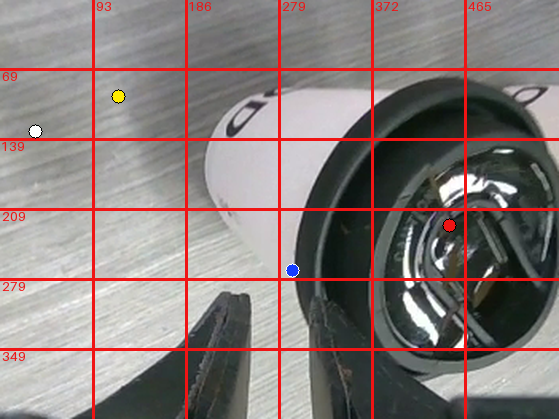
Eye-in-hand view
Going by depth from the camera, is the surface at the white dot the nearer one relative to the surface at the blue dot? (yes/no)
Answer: no
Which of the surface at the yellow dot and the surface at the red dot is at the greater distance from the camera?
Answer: surface at the yellow dot
